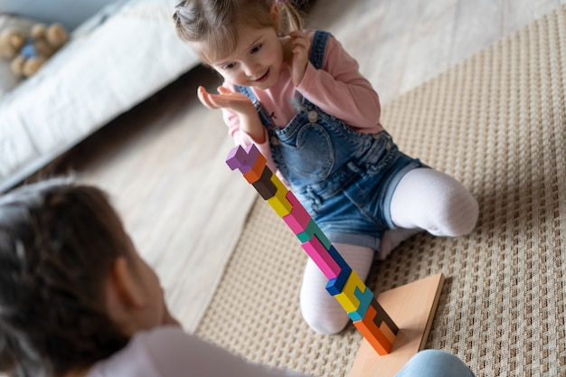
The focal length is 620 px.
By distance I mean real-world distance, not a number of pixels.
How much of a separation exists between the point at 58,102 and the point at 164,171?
1.75 feet

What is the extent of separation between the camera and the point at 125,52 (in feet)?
6.98

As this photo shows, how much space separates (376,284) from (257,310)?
0.87 feet

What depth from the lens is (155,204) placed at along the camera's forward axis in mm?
1853

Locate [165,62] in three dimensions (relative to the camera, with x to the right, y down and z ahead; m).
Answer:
(-0.39, -0.42, 2.06)

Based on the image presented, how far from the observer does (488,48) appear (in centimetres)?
147

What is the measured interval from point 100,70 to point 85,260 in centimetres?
172

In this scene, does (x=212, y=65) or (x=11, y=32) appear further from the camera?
(x=11, y=32)

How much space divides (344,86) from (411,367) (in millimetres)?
493

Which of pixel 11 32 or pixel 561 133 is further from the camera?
pixel 11 32

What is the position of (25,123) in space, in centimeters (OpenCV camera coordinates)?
(-91, -23, 222)

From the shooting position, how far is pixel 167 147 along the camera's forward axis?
6.83 feet

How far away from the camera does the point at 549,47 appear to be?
1.31 metres

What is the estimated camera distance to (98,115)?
218cm

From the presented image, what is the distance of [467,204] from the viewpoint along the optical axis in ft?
3.37

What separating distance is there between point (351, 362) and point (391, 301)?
12cm

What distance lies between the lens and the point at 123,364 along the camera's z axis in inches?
20.9

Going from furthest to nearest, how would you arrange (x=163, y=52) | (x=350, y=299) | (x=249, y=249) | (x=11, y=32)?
(x=11, y=32), (x=163, y=52), (x=249, y=249), (x=350, y=299)

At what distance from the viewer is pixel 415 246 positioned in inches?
45.1

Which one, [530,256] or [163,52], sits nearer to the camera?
[530,256]

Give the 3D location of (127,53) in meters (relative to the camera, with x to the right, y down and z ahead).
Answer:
(-0.53, -0.46, 2.12)

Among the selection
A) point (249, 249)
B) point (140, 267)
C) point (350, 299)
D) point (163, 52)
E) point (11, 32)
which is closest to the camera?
point (140, 267)

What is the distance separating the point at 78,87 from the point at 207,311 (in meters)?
1.17
